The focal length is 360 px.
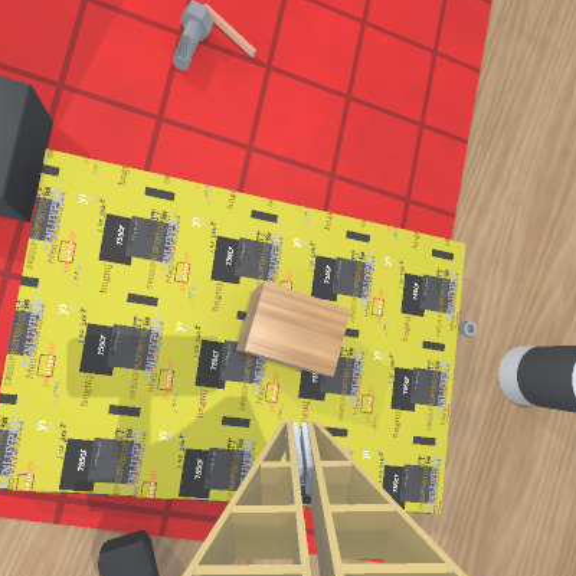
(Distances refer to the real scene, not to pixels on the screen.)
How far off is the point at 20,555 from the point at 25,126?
223 mm

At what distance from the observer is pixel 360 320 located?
8.59 inches

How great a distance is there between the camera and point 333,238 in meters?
0.223

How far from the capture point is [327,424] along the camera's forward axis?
0.201 m

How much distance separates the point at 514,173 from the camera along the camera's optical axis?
30.0 centimetres

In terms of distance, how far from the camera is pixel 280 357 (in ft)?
0.557

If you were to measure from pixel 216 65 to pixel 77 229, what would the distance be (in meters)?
0.139

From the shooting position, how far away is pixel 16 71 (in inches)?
8.28

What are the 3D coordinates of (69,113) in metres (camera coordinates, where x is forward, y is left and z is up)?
(0.214, 0.126, 0.098)

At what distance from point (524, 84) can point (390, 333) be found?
0.237 meters

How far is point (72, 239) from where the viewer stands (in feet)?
0.598

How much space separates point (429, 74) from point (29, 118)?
0.261 m

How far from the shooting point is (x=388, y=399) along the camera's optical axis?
0.703ft

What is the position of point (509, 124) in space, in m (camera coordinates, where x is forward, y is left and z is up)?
(0.306, -0.166, 0.119)
